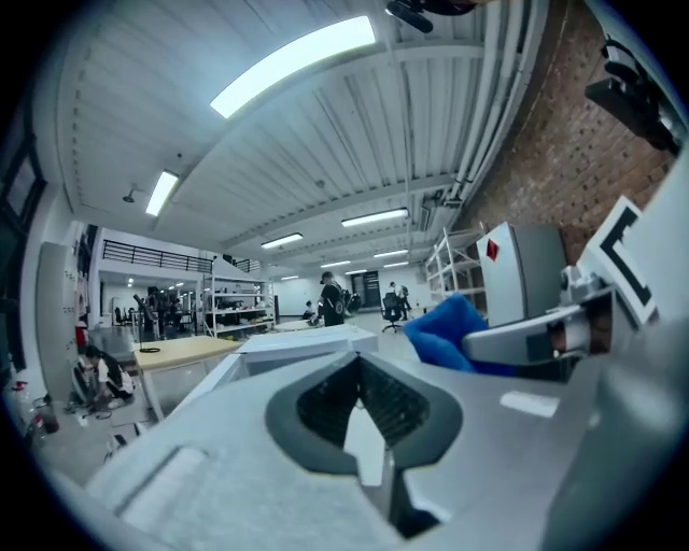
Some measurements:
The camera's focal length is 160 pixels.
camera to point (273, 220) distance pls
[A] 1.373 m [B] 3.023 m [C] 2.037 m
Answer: B
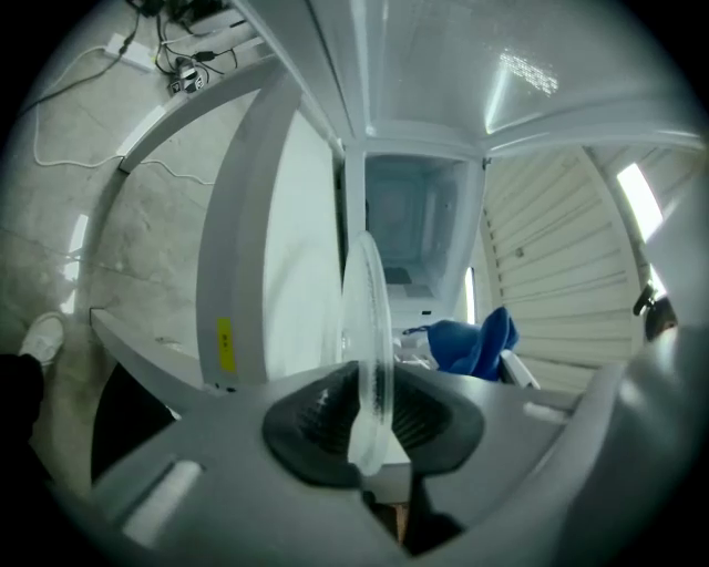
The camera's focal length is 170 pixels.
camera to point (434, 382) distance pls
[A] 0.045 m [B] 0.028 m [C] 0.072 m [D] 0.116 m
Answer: C
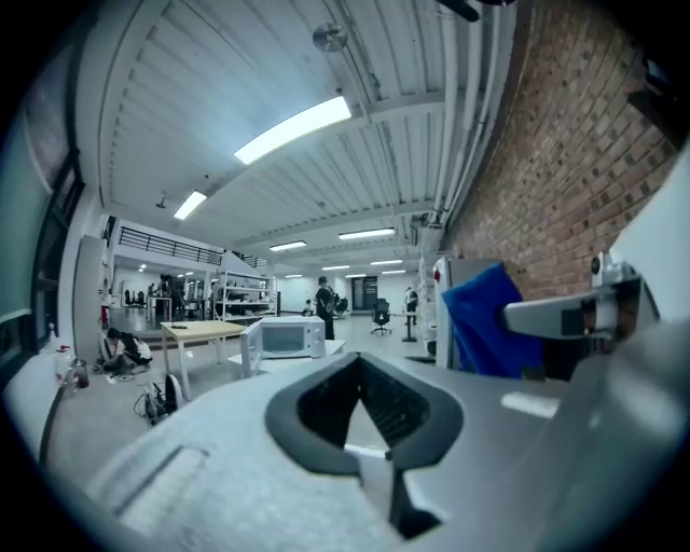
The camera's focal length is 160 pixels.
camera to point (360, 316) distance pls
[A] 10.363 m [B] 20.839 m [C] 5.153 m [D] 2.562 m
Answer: C
